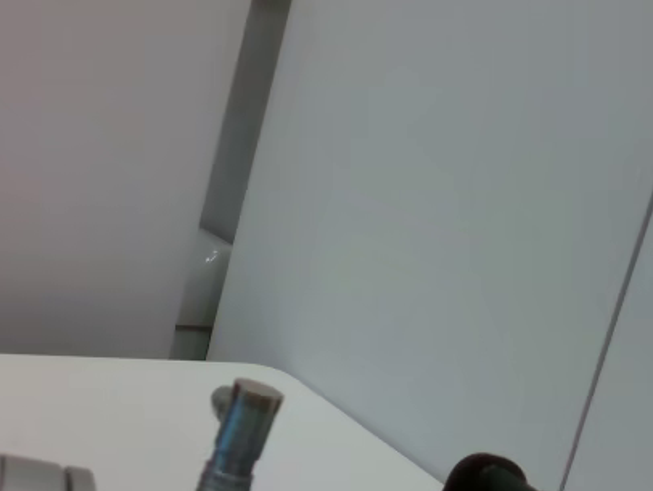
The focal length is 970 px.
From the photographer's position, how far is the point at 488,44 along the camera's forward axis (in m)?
0.669

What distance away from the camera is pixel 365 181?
2.526 feet

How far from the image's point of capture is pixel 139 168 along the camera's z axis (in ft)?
2.763

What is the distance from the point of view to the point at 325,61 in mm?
833

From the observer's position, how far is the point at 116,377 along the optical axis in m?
0.709

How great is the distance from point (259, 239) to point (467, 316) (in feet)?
0.955

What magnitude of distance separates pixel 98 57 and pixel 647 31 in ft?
1.414

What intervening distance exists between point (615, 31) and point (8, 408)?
17.02 inches

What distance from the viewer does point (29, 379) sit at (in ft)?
2.175

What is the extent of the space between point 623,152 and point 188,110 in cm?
41.7

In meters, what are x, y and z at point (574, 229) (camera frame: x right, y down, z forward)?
(0.151, -0.010, 0.589)

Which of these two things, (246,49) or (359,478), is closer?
(359,478)

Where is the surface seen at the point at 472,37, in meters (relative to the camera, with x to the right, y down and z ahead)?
(0.102, -0.145, 0.682)

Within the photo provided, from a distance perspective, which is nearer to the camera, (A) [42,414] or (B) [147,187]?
(A) [42,414]

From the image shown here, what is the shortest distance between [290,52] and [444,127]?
0.771 feet

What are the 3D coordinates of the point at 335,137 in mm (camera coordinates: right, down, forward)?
(7, -90, 811)

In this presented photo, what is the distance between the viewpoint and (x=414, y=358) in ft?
2.305

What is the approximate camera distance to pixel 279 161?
88.1 centimetres

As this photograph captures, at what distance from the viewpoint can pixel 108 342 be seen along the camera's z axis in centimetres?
86.9

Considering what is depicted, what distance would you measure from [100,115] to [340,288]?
0.789 ft
